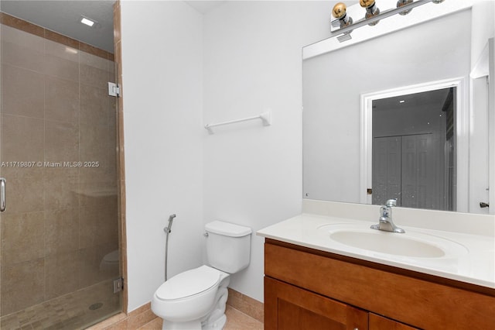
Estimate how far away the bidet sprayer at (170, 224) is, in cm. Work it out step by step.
Endpoints: (173, 213), (166, 234)
Physical size ≈ 16.7 cm
Size in the image = √((173 - 166)² + (234 - 213)²) = 22 px
Focal length ≈ 240 px
Depth = focal length · physical size / size in the image = 240 · 16.7 / 22 = 182.2 cm
